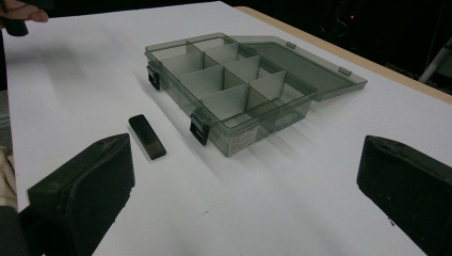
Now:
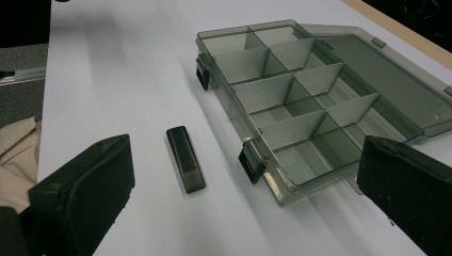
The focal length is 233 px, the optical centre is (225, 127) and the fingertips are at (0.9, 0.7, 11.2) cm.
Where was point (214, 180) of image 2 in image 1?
[173, 149]
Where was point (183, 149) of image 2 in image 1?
[144, 130]
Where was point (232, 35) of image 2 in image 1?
[175, 47]
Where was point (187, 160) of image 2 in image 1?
[148, 136]
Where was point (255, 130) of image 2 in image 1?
[197, 101]
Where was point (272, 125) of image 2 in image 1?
[209, 96]
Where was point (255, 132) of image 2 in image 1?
[197, 103]
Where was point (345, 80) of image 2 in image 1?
[266, 69]
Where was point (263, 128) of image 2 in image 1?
[203, 99]
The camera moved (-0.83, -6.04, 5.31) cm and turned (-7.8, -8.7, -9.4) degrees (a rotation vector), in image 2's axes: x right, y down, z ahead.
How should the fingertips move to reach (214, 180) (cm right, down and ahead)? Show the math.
Same point in image 1: (173, 149)
Lens distortion: small
Corrected for the turn = (173, 149) rotated by (7.8, 8.7, 9.4) degrees = (209, 111)
Parallax in y = 111 - 180 = -69 px
Pixels from centre = 111 - 127 = -16 px
Depth = (focal length * move down - pixels from centre * move ahead) / parallax = (233 * (-6.04) - (-16) * 5.31) / (-69) = (-1407.32 - (-84.96)) / (-69) = -1322.36 / (-69) = 19.2 cm
Right of the camera = (x - centre x) * depth / focal length = (214 - 225) * 19.2 / 233 = -0.9 cm
Down from the camera = (y - centre y) * depth / focal length = (180 - 127) * 19.2 / 233 = 4.4 cm
From the fingertips = (right, down, depth) - fingertips = (-0.9, 4.4, 19.2) - (0.9, 0.7, 11.2) = (-1.8, 3.7, 8.0) cm
Between the fingers? no
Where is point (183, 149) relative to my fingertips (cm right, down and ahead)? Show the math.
Same point in image 1: (144, 130)
Lens distortion: small
Corrected for the turn = (144, 130) rotated by (7.8, 8.7, 9.4) degrees = (184, 89)
Parallax in y = 89 - 149 = -60 px
Pixels from centre = 89 - 127 = -38 px
Depth = (focal length * move down - pixels from centre * move ahead) / parallax = (233 * (-6.04) - (-38) * 5.31) / (-60) = (-1407.32 - (-201.78)) / (-60) = -1205.54 / (-60) = 20.1 cm
Right of the camera = (x - centre x) * depth / focal length = (183 - 225) * 20.1 / 233 = -3.6 cm
Down from the camera = (y - centre y) * depth / focal length = (149 - 127) * 20.1 / 233 = 1.9 cm
From the fingertips = (right, down, depth) - fingertips = (-3.6, 1.9, 20.1) - (0.9, 0.7, 11.2) = (-4.5, 1.2, 8.9) cm
Between the fingers? no
